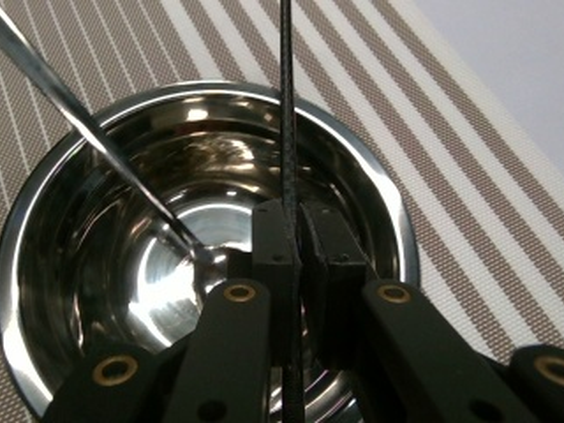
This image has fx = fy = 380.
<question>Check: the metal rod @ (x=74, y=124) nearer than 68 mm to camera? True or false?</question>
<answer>False.</answer>
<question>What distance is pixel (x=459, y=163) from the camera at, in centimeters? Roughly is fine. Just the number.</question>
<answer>21</answer>
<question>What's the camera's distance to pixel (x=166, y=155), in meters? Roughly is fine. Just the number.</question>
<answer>0.16</answer>
